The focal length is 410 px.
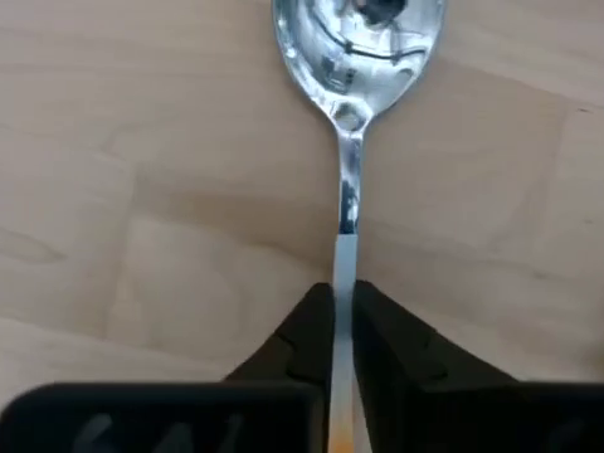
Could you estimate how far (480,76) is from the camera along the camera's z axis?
103 millimetres

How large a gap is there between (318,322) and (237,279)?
3.1cm

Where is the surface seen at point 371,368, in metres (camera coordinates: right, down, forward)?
(0.014, 0.028, 0.080)

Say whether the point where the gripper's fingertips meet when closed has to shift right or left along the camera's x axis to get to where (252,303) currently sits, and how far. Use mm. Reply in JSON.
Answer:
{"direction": "left", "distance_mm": 22}

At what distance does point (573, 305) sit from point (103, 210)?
127 mm

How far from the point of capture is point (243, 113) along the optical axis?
9.8 cm

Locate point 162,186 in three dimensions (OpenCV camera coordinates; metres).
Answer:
(-0.034, -0.010, 0.098)

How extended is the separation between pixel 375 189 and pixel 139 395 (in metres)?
0.08

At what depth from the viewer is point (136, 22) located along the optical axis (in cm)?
9.4

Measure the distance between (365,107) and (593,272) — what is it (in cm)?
7.8

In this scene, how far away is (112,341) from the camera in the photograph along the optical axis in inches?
3.97

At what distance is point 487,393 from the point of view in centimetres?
4.1

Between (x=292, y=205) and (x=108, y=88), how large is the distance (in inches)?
2.04

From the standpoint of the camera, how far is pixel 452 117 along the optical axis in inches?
4.06

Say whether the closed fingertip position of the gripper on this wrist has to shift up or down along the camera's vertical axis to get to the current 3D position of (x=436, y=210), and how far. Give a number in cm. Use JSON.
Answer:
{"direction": "up", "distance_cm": 2.2}

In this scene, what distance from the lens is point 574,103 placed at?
0.11 m

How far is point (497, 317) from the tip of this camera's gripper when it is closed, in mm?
44

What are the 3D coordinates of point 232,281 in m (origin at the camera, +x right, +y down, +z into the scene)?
(-0.018, 0.014, 0.102)

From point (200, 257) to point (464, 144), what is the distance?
7.3 cm

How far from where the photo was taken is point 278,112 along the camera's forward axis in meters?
0.10

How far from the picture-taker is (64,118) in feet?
0.31

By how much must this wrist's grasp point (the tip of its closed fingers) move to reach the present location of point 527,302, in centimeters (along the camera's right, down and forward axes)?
(5.2, 0.2, 0.1)
